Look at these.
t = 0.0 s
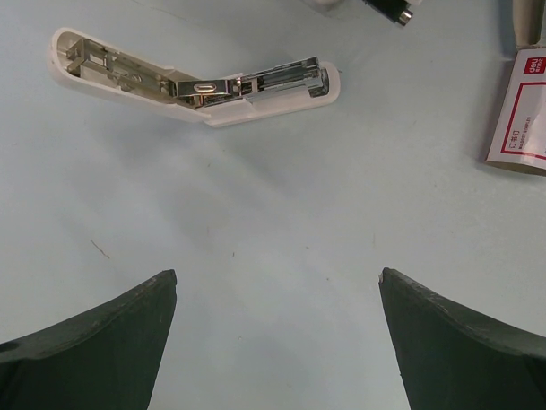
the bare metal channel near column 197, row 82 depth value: 235 millimetres
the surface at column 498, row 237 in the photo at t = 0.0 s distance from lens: 207 millimetres
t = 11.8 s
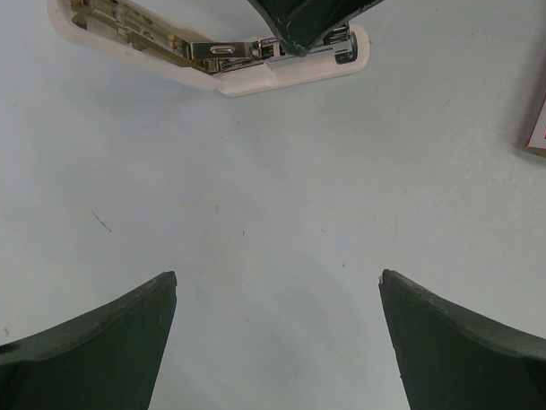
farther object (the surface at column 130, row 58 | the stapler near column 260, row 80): the stapler near column 260, row 80
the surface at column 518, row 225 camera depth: 195 millimetres
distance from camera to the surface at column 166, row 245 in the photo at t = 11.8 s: 266 millimetres
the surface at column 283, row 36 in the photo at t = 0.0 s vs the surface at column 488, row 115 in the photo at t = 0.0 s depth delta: 48 millimetres
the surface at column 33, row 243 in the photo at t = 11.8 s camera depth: 307 millimetres
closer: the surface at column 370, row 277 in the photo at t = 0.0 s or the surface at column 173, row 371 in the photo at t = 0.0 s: the surface at column 370, row 277 in the photo at t = 0.0 s
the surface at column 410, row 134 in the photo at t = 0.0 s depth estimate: 229 millimetres
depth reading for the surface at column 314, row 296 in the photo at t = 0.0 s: 239 millimetres
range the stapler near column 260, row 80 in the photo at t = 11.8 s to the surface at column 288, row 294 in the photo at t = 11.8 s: 144 millimetres
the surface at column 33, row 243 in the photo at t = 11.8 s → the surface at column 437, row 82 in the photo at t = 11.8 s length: 342 millimetres
